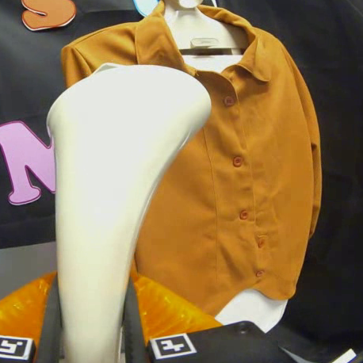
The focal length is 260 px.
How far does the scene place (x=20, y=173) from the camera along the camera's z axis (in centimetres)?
67.6

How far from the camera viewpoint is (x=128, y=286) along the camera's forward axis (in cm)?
12.0

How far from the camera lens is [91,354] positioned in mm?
100

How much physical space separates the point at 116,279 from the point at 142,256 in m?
0.233

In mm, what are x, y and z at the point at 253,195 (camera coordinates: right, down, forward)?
(106, 23, 363)

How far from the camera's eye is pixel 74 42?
0.271 metres

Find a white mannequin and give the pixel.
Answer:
(195, 25)

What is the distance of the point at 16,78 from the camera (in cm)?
59.9

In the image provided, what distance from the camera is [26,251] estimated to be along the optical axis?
403 millimetres

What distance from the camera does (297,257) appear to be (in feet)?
1.394

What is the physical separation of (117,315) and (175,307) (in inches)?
1.13

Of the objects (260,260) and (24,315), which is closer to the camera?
(24,315)

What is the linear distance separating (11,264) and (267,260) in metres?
0.437

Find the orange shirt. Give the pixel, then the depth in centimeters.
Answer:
[247, 172], 35.0 centimeters

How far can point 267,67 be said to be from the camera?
31.6cm

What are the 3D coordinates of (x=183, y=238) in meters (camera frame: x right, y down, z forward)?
(0.006, 0.089, 0.353)

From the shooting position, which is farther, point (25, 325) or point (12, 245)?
point (12, 245)

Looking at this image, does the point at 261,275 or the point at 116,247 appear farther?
the point at 261,275

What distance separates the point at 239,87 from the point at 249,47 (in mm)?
72
